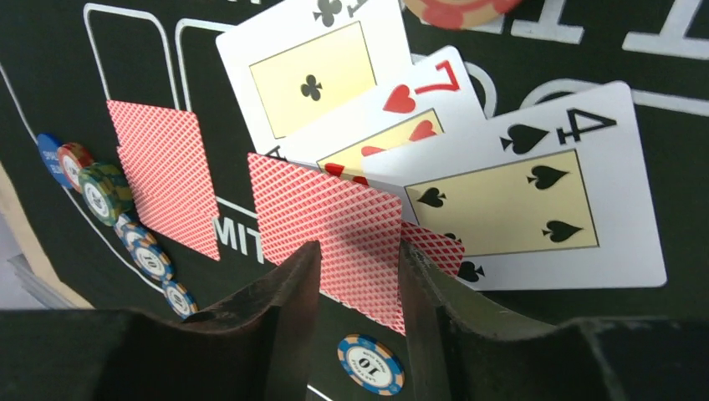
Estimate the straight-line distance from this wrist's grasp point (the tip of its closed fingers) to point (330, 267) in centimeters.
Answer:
3.6

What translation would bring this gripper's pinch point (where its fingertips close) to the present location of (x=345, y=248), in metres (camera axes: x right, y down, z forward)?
(-0.005, -0.006, 0.021)

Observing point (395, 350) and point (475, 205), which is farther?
point (395, 350)

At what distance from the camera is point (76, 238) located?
0.370 m

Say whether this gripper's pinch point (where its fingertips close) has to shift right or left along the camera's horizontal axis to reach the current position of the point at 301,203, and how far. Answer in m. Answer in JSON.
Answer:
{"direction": "left", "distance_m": 0.026}

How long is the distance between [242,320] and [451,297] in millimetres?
49

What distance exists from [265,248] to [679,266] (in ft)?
0.579

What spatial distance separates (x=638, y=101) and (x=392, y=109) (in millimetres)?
70

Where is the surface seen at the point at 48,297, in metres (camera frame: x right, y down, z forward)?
(-0.481, 0.142, 0.551)

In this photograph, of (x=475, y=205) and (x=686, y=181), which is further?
(x=475, y=205)

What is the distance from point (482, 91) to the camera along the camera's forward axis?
110 mm

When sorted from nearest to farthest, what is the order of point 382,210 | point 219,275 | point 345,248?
point 382,210
point 345,248
point 219,275

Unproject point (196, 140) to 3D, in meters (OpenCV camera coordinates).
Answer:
(-0.089, -0.035, 0.195)

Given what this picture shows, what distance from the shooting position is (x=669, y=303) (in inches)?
4.25

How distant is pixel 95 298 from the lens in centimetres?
43.3

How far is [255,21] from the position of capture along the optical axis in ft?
0.466

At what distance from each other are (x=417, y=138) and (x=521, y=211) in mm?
43

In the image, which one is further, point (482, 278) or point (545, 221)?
point (482, 278)

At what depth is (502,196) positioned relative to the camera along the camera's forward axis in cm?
12.1

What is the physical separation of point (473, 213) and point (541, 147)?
1.26 inches

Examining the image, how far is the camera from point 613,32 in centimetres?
8.9

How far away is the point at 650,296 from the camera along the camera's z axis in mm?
110

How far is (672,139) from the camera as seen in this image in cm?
9.1

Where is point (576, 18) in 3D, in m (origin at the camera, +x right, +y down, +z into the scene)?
(0.055, -0.047, 0.091)

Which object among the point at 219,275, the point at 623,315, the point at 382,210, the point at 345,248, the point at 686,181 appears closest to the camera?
the point at 686,181

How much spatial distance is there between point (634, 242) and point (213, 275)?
23.5 cm

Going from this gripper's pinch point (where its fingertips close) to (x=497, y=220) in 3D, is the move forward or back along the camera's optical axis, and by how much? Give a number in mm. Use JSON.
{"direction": "back", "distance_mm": 23}
